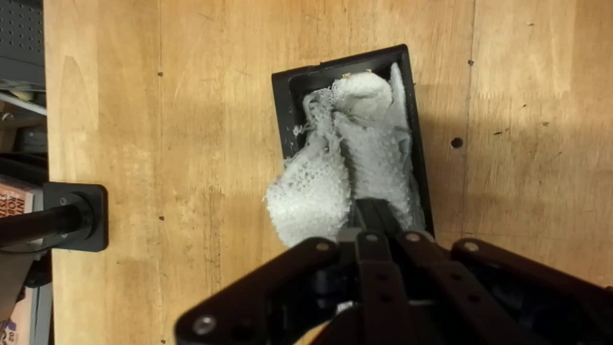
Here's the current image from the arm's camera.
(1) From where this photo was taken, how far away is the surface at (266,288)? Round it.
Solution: around 10 centimetres
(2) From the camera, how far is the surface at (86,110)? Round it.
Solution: around 40 centimetres
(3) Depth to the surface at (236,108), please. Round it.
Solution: around 36 centimetres
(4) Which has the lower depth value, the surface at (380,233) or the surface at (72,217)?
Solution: the surface at (380,233)
